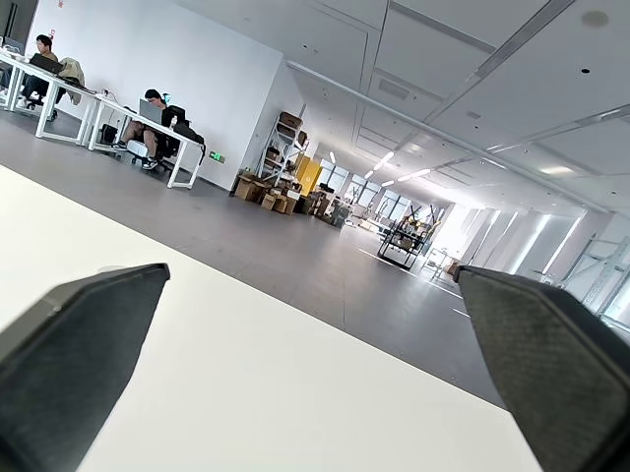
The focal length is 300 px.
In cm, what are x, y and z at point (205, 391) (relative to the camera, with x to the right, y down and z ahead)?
(-9.4, 11.9, 25.7)

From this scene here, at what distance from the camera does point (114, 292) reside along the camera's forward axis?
0.237ft

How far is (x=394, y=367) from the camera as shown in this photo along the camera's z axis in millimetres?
446

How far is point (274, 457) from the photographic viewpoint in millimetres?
228

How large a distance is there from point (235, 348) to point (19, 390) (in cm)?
30.0

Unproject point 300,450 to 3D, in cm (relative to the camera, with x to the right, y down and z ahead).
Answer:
(-1.1, 16.2, 24.5)

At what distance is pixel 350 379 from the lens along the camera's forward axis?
1.216 ft

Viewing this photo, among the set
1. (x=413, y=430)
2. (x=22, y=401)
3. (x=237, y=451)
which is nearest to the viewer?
(x=22, y=401)

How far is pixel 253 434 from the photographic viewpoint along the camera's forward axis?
23.8 centimetres

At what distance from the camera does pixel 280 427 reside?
0.256 m

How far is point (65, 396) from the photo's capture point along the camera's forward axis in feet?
0.184

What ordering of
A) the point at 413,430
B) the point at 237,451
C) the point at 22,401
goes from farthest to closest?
the point at 413,430 → the point at 237,451 → the point at 22,401

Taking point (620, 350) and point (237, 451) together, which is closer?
point (620, 350)

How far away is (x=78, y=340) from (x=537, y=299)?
95mm

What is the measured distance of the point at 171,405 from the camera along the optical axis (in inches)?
9.07

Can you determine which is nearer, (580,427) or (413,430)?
(580,427)

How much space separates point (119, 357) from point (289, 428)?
22.5 cm

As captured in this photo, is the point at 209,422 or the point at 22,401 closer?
the point at 22,401

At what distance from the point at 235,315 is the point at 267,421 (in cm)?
16.7

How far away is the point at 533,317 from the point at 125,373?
0.099 meters

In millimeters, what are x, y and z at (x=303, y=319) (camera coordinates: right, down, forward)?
(-17, 104, 469)

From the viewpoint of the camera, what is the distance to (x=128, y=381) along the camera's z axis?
0.080 metres

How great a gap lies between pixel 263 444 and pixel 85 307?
0.221 meters
